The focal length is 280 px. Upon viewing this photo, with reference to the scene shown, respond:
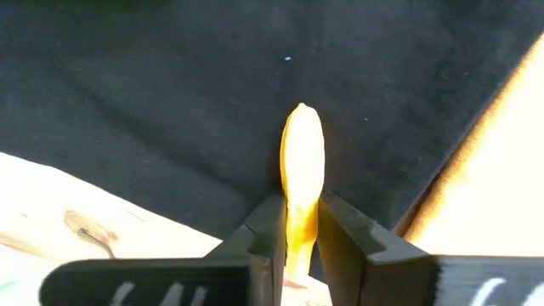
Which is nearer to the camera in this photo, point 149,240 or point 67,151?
point 67,151

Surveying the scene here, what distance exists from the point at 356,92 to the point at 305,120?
0.020 metres

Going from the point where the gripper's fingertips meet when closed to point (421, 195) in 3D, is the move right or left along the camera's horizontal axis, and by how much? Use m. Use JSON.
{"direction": "right", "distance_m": 0.048}

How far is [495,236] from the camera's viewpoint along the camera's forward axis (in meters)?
0.106

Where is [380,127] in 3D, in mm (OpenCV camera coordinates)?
(37, -9, 99)

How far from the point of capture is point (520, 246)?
0.348 feet

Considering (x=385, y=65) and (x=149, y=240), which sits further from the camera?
(x=149, y=240)

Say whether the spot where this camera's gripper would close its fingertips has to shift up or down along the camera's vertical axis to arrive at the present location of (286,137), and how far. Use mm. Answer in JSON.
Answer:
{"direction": "up", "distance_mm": 24}

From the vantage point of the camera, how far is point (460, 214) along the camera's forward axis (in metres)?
0.105

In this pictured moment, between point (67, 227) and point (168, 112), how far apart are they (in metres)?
0.093

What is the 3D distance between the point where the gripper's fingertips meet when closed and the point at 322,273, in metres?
0.038

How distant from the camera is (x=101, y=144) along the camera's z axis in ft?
0.343

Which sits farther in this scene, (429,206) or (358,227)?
(429,206)

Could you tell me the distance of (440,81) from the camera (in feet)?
0.303

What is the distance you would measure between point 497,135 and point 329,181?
0.060 meters

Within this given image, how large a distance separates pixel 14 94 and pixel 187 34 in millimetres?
67

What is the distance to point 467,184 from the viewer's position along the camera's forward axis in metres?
0.102

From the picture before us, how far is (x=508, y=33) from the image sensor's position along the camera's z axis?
86mm

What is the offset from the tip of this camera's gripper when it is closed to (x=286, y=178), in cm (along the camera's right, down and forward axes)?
(-0.7, -1.0, -0.9)

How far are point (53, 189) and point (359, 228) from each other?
0.143 metres

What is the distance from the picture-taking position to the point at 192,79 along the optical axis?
0.319 feet

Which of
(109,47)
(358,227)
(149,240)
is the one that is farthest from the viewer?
(149,240)

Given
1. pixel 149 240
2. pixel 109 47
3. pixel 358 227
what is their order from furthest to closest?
pixel 149 240
pixel 109 47
pixel 358 227

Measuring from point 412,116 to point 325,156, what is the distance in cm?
3.4

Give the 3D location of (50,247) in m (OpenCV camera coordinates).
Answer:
(-0.120, 0.050, 0.144)

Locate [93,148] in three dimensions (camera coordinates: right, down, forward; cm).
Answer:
(-7.0, -0.2, 10.4)

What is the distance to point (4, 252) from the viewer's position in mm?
142
